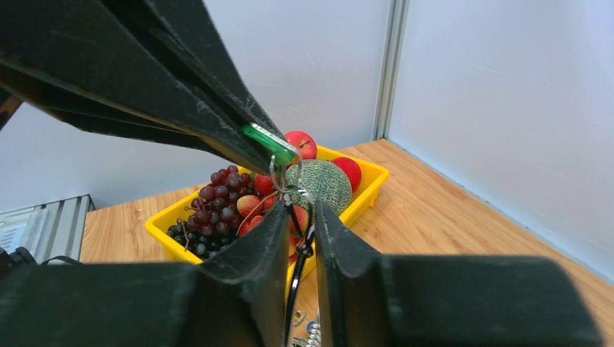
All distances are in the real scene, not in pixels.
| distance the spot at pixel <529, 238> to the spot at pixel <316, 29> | 22.4 inches |
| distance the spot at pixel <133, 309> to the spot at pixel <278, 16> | 26.3 inches |
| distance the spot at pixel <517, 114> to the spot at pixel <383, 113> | 13.6 inches |
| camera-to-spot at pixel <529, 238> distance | 20.7 inches |
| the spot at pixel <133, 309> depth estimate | 1.2 inches |
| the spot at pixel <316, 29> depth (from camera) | 26.1 inches |
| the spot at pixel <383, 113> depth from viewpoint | 33.1 inches |
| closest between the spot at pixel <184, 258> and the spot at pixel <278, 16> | the spot at pixel <184, 258> |
